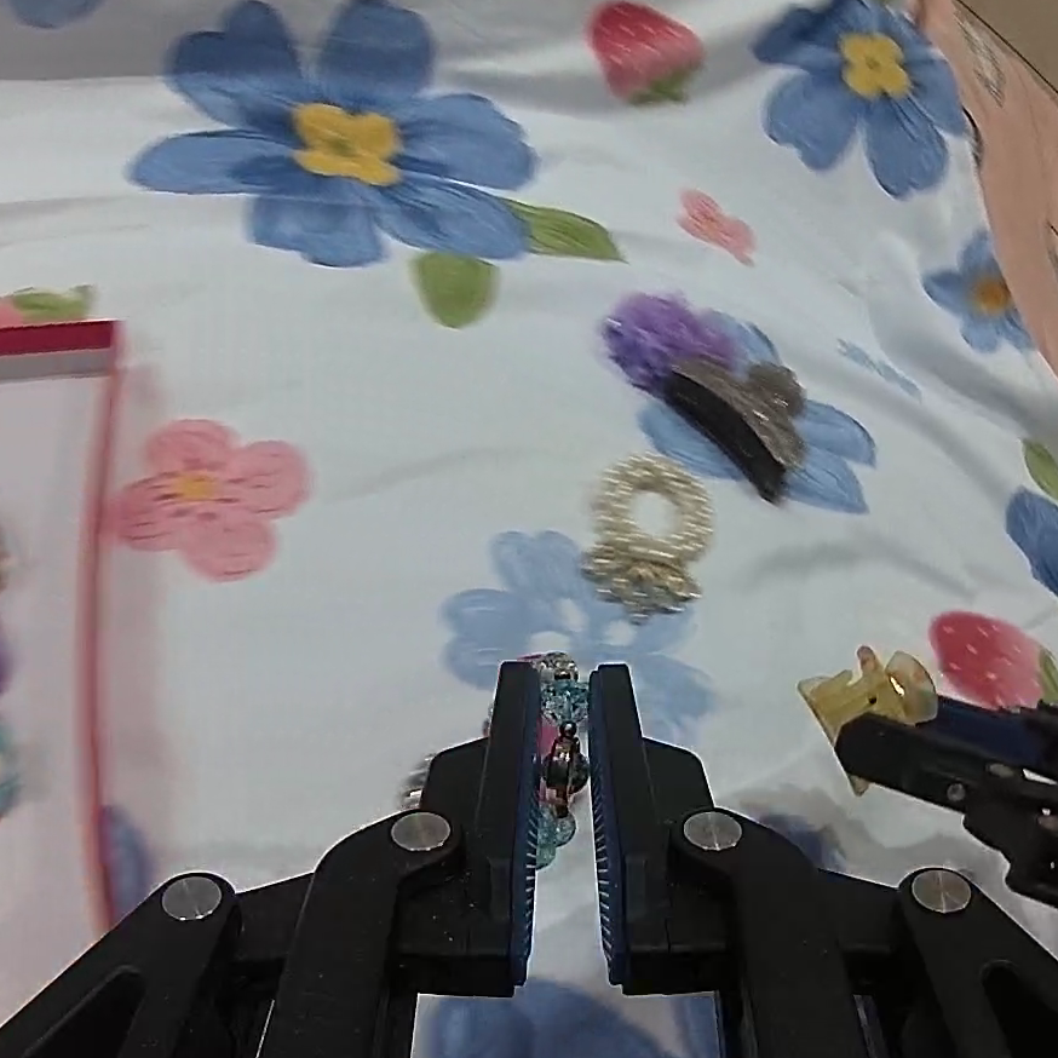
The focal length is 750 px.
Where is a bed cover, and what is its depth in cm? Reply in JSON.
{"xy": [335, 69], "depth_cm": 45.9}
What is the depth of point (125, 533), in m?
0.251
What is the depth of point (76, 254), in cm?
31.8
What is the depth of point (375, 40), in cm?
46.4
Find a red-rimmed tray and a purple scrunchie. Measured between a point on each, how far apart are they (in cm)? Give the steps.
Red-rimmed tray: pixel (19, 910), depth ≈ 15.2 cm
Purple scrunchie: pixel (651, 332), depth ≈ 42.2 cm
Gap in the image plane ≈ 30.4 cm
Depth gap = 42.2 - 15.2 = 27.0 cm
Total distance = sqrt(gap in the image plane^2 + depth gap^2) = sqrt(30.4^2 + 27.0^2) = 40.7 cm
